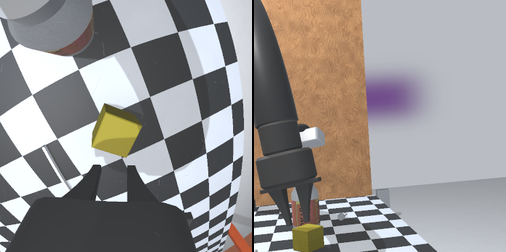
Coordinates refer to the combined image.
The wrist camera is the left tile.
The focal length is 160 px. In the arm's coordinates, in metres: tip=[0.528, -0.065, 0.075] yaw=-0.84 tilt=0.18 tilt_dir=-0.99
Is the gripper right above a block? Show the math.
Block: pixel (115, 131)
Spot straight below the gripper: (109, 143)
Gap right in the picture ≈ 0.003 m
Gap up in the picture ≈ 0.028 m
Picture right, in the arm's axes = (cos(yaw), sin(yaw)) = (cos(-0.84), sin(-0.84)) = (0.667, -0.745)
Picture up, in the arm's axes = (-sin(yaw), cos(yaw)) = (0.745, 0.667)
Move = gap right * picture right + gap up * picture up = 0.003 * (0.667, -0.745) + 0.028 * (0.745, 0.667) = (0.023, 0.016) m
Goal = tip + move = (0.528, -0.065) + (0.023, 0.016) = (0.551, -0.049) m
Length of the move = sqrt(0.023^2 + 0.016^2) = 0.028 m
Lined up (within 0.02 m)? 0.028 >= 0.02, so no
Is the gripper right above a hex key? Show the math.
Hex key: pixel (55, 167)
Spot straight below the gripper: (109, 143)
Gap right in the picture ≈ -0.064 m
Gap up in the picture ≈ -0.025 m
Picture right, in the arm's axes = (cos(yaw), sin(yaw)) = (cos(-0.84), sin(-0.84)) = (0.667, -0.745)
Picture up, in the arm's axes = (-sin(yaw), cos(yaw)) = (0.745, 0.667)
Move = gap right * picture right + gap up * picture up = -0.064 * (0.667, -0.745) + (-0.025) * (0.745, 0.667) = (-0.061, 0.031) m
Goal = tip + move = (0.528, -0.065) + (-0.061, 0.031) = (0.467, -0.034) m
Length of the move = sqrt((-0.061)^2 + 0.031^2) = 0.068 m
Lined up (within 0.02 m)? 0.068 >= 0.02, so no
